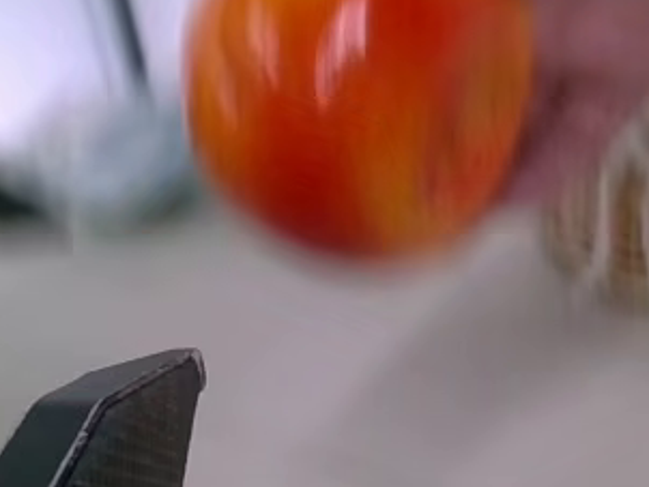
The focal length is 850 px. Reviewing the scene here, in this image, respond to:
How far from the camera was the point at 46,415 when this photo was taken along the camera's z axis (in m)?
0.08

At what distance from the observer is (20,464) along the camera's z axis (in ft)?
0.23

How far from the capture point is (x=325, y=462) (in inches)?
16.35

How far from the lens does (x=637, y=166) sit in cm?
44.2

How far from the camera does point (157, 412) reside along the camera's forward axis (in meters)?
0.09

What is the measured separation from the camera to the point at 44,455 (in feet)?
0.23

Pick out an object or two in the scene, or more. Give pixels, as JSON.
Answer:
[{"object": "fruit", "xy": [357, 80]}]

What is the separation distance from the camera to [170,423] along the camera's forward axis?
90 millimetres

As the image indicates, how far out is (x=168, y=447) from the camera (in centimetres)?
8.8
